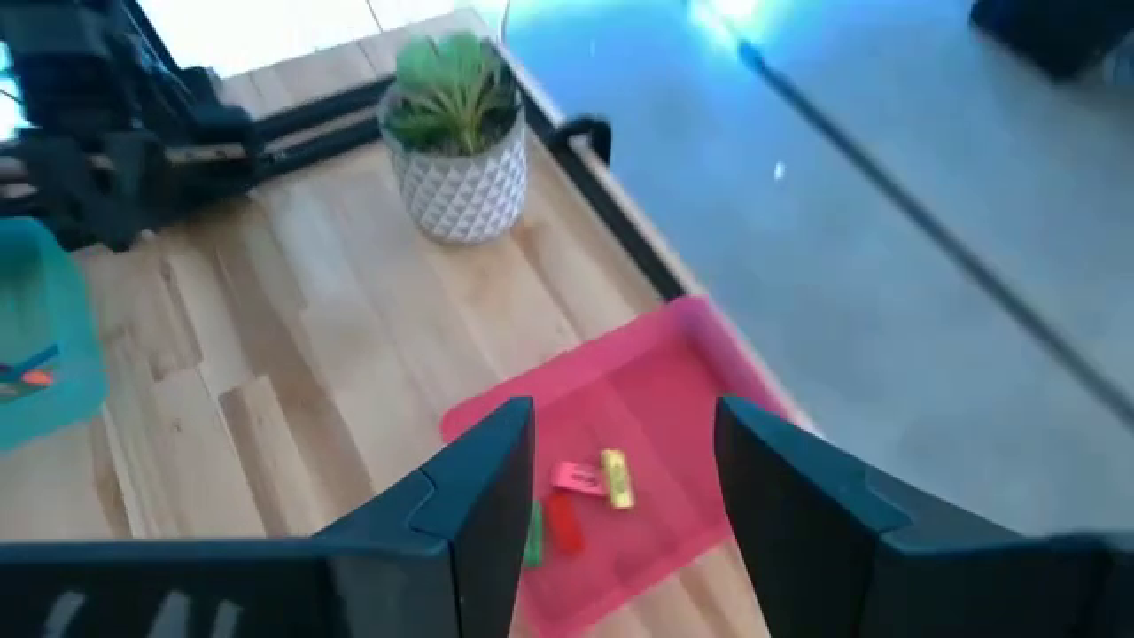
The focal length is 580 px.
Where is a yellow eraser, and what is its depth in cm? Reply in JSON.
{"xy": [621, 495], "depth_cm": 48.1}
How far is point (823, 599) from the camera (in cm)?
7.0
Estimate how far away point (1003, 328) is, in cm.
173.0
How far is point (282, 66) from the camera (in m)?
0.707
